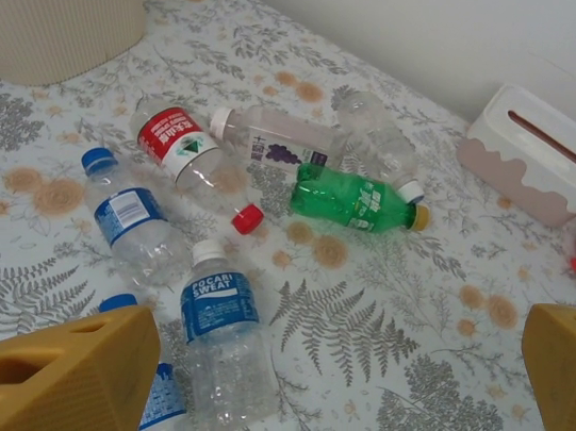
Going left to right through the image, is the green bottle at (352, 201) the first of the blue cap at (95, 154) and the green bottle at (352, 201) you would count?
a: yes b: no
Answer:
b: no
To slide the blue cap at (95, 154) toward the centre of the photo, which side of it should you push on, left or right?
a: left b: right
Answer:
a: left
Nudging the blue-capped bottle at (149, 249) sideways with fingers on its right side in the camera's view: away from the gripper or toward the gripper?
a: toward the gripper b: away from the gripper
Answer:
b: away from the gripper
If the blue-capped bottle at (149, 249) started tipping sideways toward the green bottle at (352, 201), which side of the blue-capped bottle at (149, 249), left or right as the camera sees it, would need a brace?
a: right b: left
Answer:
a: right
